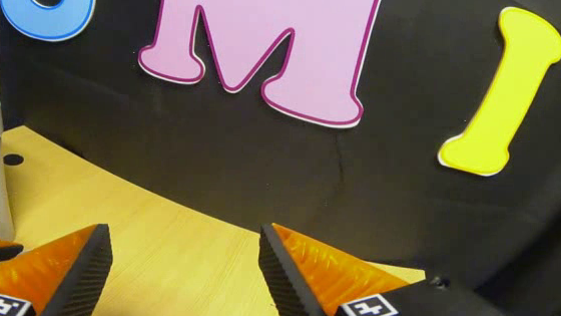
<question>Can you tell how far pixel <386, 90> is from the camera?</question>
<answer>Around 0.396 metres.</answer>
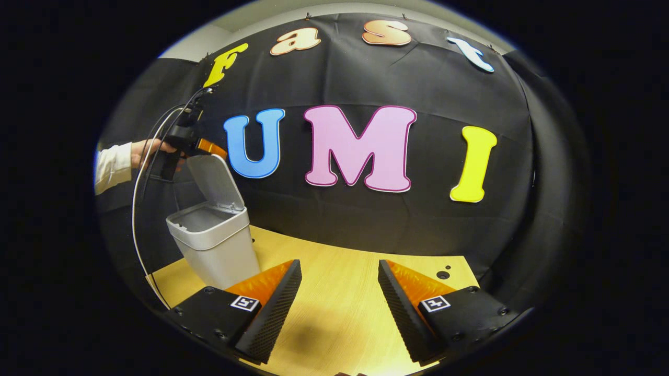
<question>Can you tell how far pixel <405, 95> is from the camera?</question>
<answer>Around 0.392 metres.</answer>
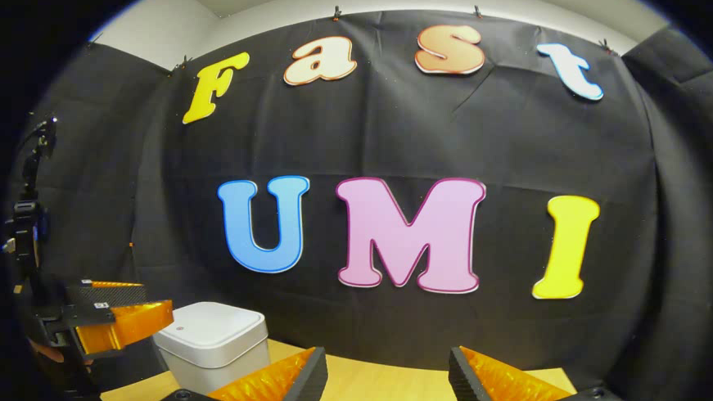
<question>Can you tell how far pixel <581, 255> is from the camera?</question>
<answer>Around 0.439 metres.</answer>
